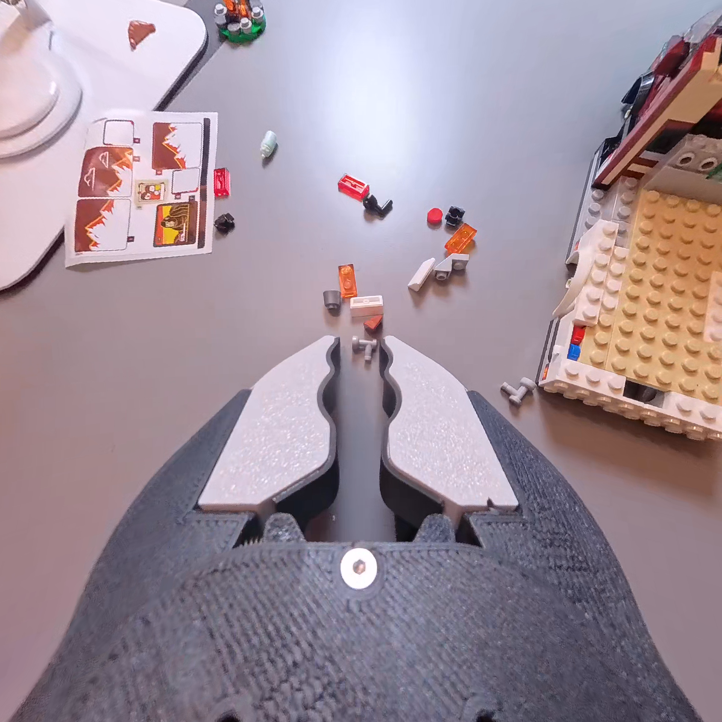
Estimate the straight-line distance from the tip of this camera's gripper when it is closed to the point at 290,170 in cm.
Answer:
11.3

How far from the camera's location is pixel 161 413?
0.147m

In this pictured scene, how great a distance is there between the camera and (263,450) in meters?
0.075

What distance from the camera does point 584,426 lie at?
5.25 inches

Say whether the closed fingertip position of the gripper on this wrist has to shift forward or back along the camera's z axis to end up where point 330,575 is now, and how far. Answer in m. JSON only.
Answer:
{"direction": "back", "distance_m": 0.095}

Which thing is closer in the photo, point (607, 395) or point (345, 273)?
point (607, 395)

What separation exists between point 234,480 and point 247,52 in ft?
0.878

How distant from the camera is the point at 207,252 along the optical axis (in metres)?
0.166

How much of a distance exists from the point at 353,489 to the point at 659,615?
125 millimetres

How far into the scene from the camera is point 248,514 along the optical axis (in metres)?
0.062

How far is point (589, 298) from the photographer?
0.123 m

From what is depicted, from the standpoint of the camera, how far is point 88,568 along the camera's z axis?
13.3cm

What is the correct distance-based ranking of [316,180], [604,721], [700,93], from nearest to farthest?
[604,721] → [700,93] → [316,180]

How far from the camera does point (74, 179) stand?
0.178m

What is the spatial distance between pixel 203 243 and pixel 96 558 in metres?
0.159

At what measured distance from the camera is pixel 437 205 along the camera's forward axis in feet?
0.537

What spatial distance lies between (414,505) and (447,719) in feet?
0.114

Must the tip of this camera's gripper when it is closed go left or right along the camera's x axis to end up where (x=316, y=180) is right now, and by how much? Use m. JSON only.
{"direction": "left", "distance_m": 0.025}

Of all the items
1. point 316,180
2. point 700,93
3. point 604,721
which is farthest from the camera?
point 316,180

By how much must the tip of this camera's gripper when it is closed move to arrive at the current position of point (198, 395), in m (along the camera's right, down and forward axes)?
(-0.079, 0.026, 0.004)

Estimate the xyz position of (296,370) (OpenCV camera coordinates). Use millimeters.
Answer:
(-22, 3, 103)

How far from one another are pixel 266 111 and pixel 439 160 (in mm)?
111

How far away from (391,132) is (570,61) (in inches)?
4.54

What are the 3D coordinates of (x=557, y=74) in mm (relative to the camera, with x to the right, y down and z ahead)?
(116, -168, 178)

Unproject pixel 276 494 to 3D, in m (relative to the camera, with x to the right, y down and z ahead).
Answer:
(-0.018, 0.029, 0.065)

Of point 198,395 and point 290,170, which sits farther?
point 290,170

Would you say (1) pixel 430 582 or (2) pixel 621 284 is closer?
(1) pixel 430 582
